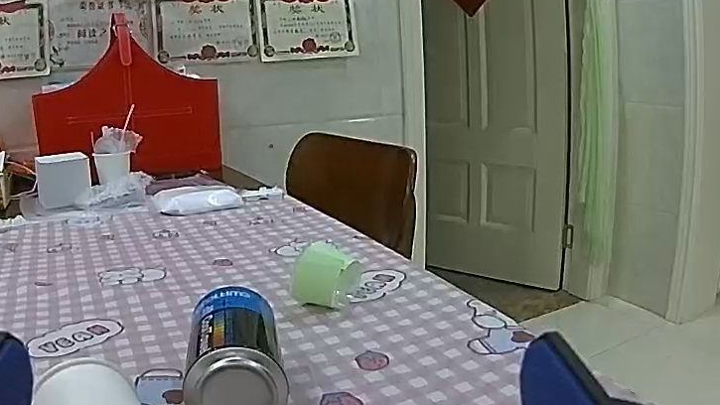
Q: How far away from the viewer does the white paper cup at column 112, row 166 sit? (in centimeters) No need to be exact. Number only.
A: 112
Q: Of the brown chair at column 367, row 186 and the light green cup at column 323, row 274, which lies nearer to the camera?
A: light green cup
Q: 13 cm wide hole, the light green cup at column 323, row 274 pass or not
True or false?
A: True.
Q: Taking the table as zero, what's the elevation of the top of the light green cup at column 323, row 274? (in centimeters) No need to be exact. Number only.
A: 6
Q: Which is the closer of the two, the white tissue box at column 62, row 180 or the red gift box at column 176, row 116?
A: white tissue box
